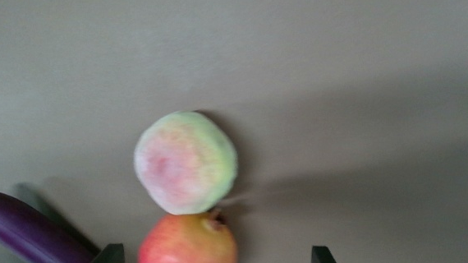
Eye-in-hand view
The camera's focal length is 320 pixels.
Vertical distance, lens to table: 27 centimetres
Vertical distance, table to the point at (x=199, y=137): 5 centimetres
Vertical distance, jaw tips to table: 12 centimetres
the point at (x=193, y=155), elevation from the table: 6 centimetres
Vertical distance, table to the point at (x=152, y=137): 6 centimetres
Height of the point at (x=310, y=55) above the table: 0 centimetres
